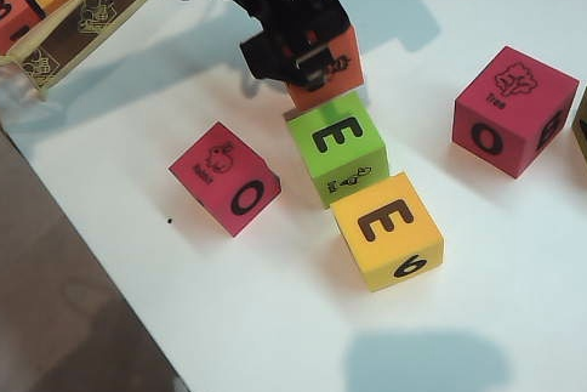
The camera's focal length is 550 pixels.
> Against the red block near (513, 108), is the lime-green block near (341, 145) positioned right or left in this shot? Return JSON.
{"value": "left"}
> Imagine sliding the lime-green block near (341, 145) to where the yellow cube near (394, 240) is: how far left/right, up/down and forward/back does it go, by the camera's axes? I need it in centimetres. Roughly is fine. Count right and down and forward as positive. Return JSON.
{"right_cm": 3, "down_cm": 6, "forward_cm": -4}
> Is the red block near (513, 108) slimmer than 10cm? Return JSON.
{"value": true}
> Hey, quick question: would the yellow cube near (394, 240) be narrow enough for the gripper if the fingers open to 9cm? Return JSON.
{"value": true}
